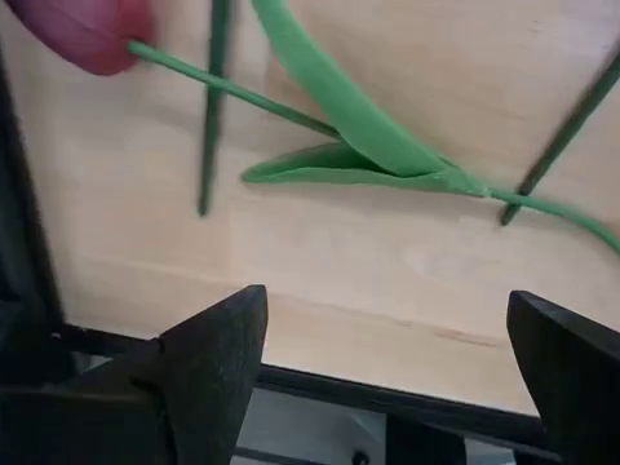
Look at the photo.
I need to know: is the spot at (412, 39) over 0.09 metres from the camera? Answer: yep
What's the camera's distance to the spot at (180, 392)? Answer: approximately 0.066 metres
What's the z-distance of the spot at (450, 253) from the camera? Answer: approximately 0.184 metres
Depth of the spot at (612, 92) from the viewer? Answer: approximately 0.138 metres
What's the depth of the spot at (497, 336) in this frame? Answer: approximately 0.203 metres
